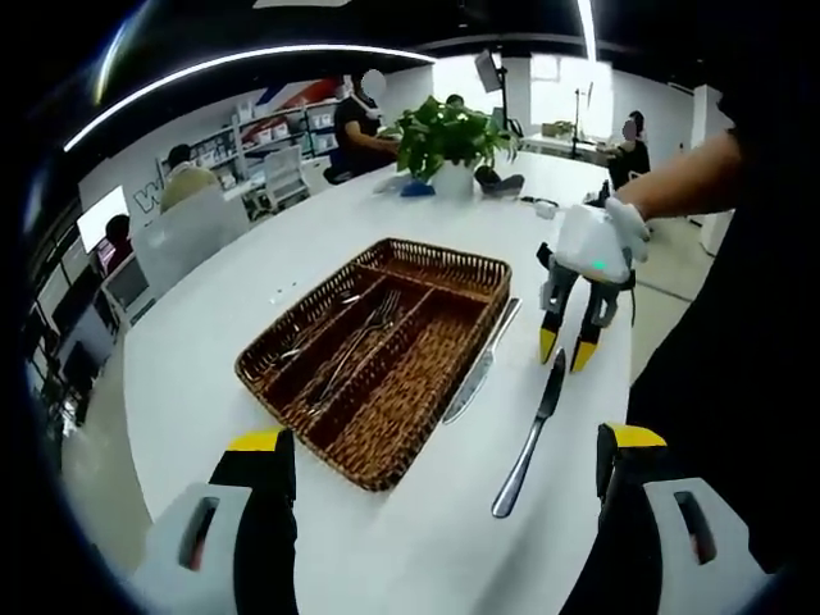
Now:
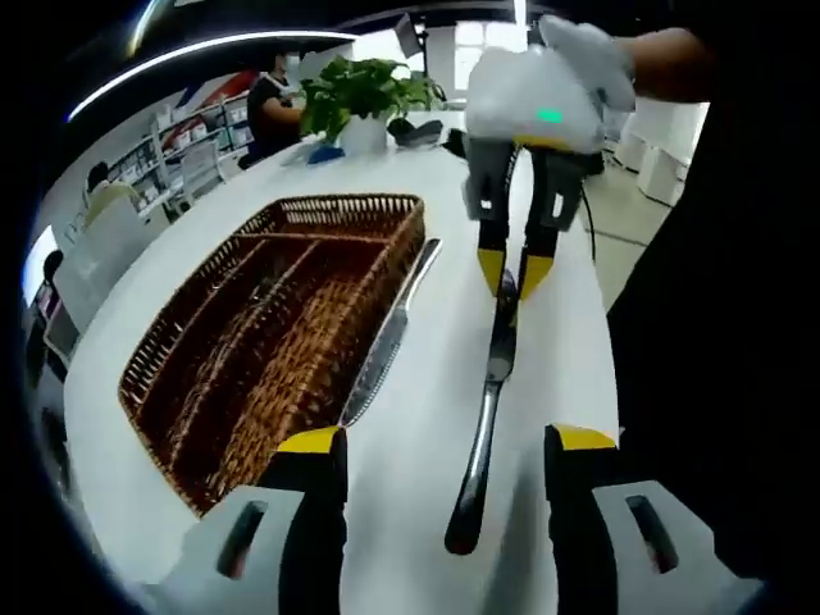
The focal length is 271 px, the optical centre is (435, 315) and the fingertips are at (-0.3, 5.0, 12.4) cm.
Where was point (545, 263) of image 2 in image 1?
[590, 348]
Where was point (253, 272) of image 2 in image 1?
[371, 298]
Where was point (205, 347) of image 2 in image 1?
[329, 350]
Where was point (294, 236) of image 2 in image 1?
[411, 280]
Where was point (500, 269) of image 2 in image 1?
[551, 343]
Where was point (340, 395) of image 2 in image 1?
[445, 403]
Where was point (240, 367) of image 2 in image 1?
[370, 372]
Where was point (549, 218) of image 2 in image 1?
[596, 318]
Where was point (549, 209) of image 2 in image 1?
[597, 312]
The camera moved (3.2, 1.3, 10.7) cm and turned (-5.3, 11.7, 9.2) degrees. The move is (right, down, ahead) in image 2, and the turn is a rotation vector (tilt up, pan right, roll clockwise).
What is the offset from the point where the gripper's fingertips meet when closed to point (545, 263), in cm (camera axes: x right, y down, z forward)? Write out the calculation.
Same point in image 1: (590, 348)
Lens distortion: too large to triangulate
Depth by eye ≈ 19.2 cm
Right of the camera ≈ 8.4 cm
Down from the camera ≈ -4.0 cm
From the fingertips = (right, down, depth) - fingertips = (8.4, -4.0, 19.2) - (-0.3, 5.0, 12.4) = (8.7, -9.0, 6.8) cm
Would the fingertips close on that exact spot? no
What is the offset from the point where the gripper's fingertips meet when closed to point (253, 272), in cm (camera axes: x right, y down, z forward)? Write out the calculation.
Same point in image 1: (371, 298)
Lens distortion: too large to triangulate
Depth by eye ≈ 25.2 cm
Right of the camera ≈ -20.6 cm
Down from the camera ≈ -4.9 cm
From the fingertips = (right, down, depth) - fingertips = (-20.6, -4.9, 25.2) - (-0.3, 5.0, 12.4) = (-20.3, -9.9, 12.8) cm
Would the fingertips close on that exact spot? no
